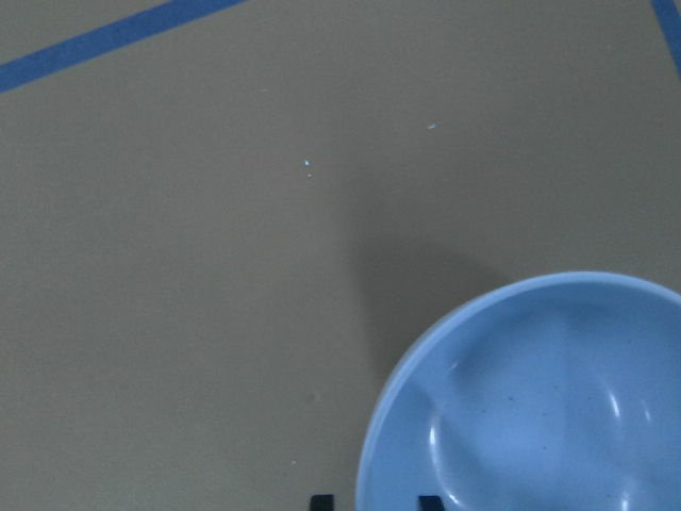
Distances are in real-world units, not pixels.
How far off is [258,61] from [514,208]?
0.117 metres

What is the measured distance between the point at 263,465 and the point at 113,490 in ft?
0.193

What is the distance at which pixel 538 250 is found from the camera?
0.201 meters

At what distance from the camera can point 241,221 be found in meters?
0.192

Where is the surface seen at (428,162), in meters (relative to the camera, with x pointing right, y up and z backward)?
(0.035, 0.038, -0.197)

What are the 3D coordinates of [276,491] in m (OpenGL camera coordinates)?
(-0.026, -0.094, -0.198)

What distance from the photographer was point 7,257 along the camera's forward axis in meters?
0.187

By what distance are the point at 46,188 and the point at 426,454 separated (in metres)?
0.177

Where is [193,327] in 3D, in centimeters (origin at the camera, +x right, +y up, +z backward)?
(-5.7, -2.7, -19.3)

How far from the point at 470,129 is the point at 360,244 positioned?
0.210ft

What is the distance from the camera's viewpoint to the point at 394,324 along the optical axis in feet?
0.649

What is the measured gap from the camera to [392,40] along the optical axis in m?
0.195

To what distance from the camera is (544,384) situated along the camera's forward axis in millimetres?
192

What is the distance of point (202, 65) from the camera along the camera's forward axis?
0.190 meters

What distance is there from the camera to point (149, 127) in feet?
0.620

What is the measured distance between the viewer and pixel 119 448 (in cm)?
19.2

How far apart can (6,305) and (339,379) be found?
13.1 cm

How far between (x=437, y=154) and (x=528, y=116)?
1.59 inches
